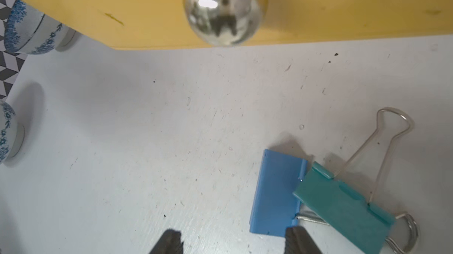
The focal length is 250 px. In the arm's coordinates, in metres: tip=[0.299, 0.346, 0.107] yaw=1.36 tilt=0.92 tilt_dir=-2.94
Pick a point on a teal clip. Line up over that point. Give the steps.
Teal clip: at (361, 221)
Spot straight below the gripper: (274, 219)
Offset right in the picture ≈ 0.047 m
Offset up in the picture ≈ 0.001 m
Picture right, in the arm's axes = (cos(yaw), sin(yaw)) = (cos(1.36), sin(1.36)) = (0.209, 0.978)
Picture up, in the arm's axes = (-sin(yaw), cos(yaw)) = (-0.978, 0.209)
Move = offset right * picture right + offset up * picture up = 0.047 * (0.209, 0.978) + 0.001 * (-0.978, 0.209) = (0.009, 0.046) m
Target = tip + move = (0.299, 0.346) + (0.009, 0.046) = (0.308, 0.392) m
Distance to move = sqrt(0.009^2 + 0.046^2) = 0.047 m
Lined up already (within 0.02 m)? 0.047 >= 0.02, so no
